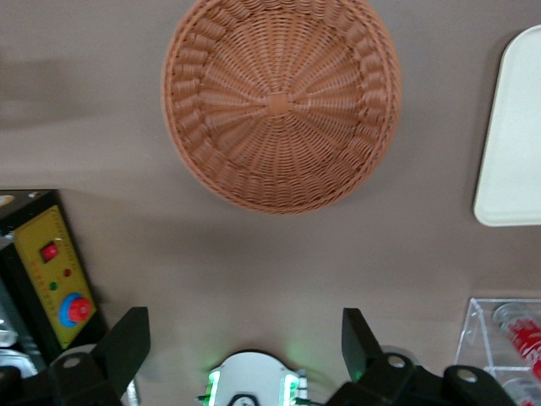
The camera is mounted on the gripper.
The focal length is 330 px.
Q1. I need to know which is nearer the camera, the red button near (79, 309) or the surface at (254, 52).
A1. surface at (254, 52)

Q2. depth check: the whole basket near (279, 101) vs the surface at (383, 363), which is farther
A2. whole basket near (279, 101)

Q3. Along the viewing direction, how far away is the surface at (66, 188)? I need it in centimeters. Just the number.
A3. 54.2

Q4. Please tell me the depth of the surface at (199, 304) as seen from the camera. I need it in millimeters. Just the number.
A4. 625

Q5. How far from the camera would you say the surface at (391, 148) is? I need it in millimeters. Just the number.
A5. 463

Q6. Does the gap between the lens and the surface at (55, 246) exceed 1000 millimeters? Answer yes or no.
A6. no

